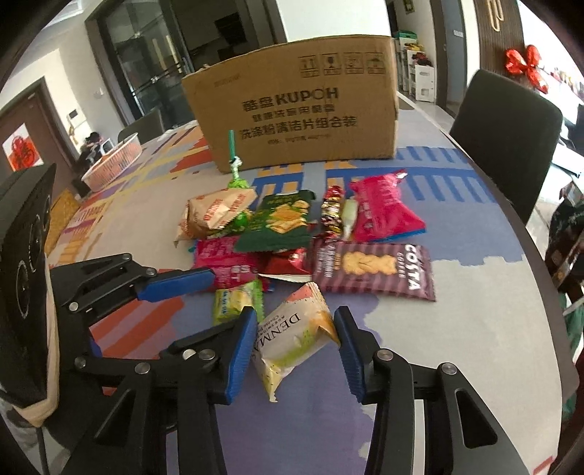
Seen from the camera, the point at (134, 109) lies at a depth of 130.4 centimetres.
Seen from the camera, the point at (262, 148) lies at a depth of 25.1 centimetres.
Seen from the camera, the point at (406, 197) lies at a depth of 19.3 centimetres.
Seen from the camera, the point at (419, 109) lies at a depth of 34.3 centimetres.
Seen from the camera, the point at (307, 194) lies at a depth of 19.9 centimetres.
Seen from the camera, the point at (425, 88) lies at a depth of 223.3 centimetres.
